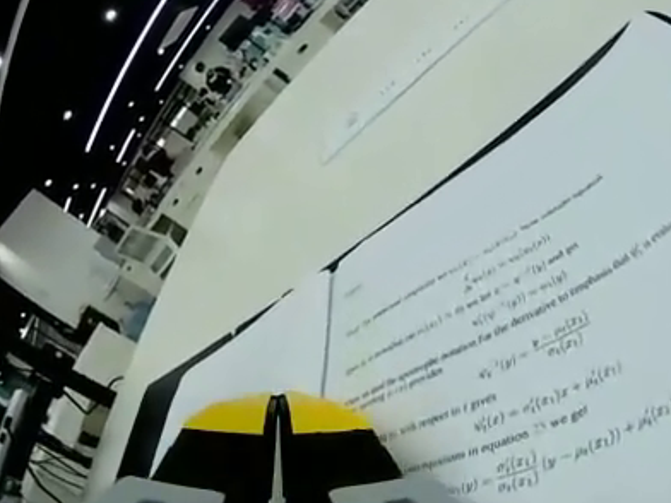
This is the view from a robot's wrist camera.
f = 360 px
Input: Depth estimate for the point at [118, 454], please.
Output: roughly 0.318 m
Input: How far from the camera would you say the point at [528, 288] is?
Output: roughly 0.100 m
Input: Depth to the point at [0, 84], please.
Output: roughly 1.749 m
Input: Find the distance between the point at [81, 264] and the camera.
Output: roughly 3.562 m
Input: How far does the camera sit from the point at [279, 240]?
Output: roughly 0.306 m
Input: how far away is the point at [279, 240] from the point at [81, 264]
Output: roughly 4.407 m
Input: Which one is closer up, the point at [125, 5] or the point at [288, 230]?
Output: the point at [288, 230]
